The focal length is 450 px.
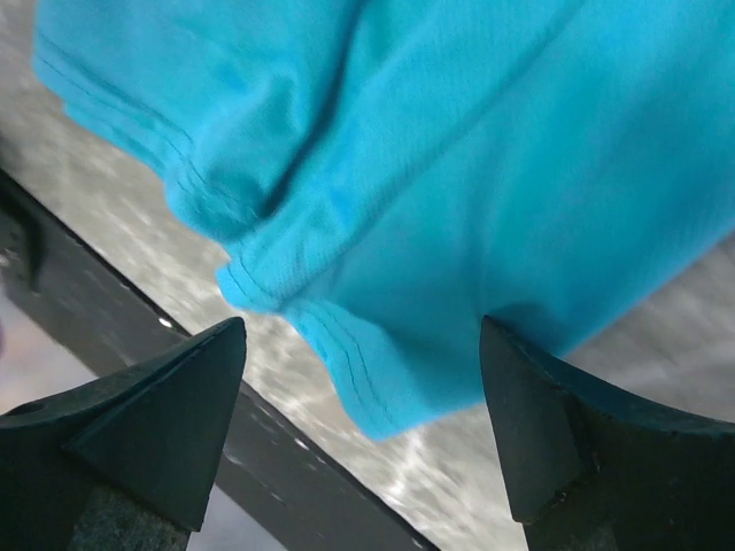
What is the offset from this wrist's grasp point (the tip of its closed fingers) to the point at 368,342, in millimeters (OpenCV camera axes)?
(2, 7, 14)

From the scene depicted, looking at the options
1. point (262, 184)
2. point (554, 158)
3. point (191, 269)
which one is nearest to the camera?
point (554, 158)

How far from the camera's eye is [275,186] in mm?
154

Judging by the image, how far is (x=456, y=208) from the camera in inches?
5.01

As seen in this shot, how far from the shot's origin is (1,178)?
27.7 centimetres

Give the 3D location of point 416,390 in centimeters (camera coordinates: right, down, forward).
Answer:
(1.4, 4.2, 16.2)

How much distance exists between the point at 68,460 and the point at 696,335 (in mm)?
142

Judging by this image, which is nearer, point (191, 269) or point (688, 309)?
point (688, 309)

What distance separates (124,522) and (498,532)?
169 mm

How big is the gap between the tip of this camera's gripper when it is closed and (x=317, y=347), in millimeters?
33

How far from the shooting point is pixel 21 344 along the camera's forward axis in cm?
39.3

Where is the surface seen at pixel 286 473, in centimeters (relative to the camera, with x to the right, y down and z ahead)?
(-5.3, 11.8, 26.5)

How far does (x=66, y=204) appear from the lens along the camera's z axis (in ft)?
0.846

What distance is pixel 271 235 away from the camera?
15.1 cm

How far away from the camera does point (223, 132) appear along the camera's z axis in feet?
0.478

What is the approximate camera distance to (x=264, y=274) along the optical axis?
0.152m

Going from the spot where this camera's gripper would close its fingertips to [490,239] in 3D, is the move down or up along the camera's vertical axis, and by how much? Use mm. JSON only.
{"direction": "up", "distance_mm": 28}

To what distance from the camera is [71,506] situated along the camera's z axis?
6.6 centimetres

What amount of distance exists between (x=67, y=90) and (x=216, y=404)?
5.76 inches

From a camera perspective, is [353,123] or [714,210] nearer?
[714,210]

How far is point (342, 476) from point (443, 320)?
0.447ft

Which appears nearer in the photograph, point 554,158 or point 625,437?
point 625,437

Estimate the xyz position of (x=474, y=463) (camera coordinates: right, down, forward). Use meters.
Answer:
(0.040, 0.078, 0.185)

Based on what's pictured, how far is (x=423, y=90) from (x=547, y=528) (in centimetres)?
10.0

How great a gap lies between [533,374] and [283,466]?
210 millimetres

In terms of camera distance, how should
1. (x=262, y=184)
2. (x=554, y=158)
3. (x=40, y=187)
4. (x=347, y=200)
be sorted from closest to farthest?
(x=554, y=158) → (x=347, y=200) → (x=262, y=184) → (x=40, y=187)

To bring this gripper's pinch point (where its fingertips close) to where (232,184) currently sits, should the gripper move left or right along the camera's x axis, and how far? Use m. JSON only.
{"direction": "left", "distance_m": 0.043}
